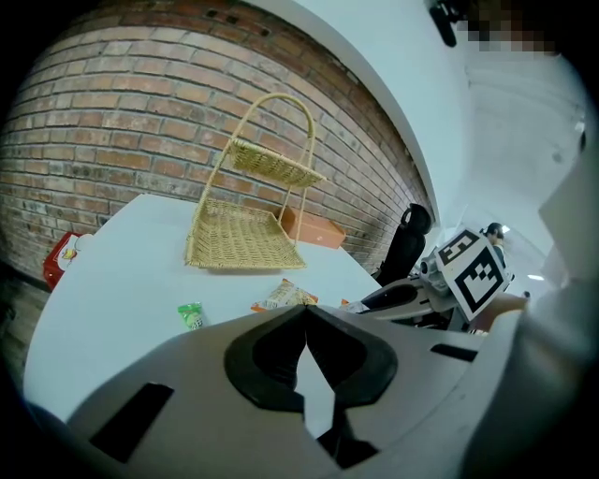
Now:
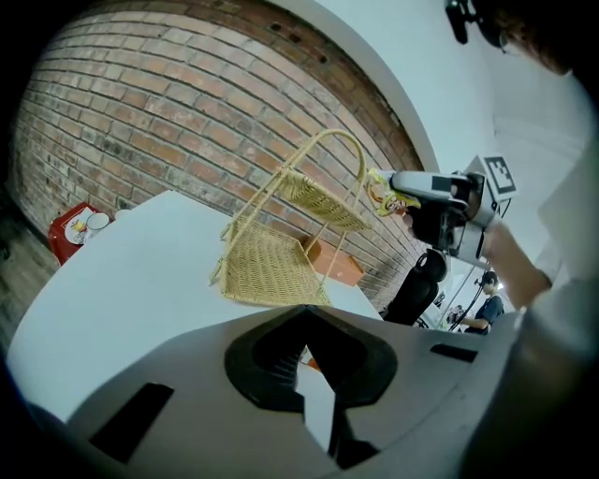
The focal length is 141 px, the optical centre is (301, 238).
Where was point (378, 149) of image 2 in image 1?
[339, 109]
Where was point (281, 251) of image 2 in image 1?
[254, 225]
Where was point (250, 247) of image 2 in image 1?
[222, 226]
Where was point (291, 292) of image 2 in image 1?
[265, 258]
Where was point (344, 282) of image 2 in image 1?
[326, 245]
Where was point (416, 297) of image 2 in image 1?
[405, 251]
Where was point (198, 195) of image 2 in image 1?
[169, 191]
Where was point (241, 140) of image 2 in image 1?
[196, 129]
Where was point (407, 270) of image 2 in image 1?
[394, 228]
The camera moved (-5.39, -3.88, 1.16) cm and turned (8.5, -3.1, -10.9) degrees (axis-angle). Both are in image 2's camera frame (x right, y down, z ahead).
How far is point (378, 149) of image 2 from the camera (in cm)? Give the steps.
Match in image 1: (339, 109)
Lens distortion: too large to triangulate
Depth by eye ~ 48.0 cm
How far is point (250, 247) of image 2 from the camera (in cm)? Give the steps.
Match in image 1: (222, 226)
Lens distortion: too large to triangulate
Depth by eye ~ 33.4 cm
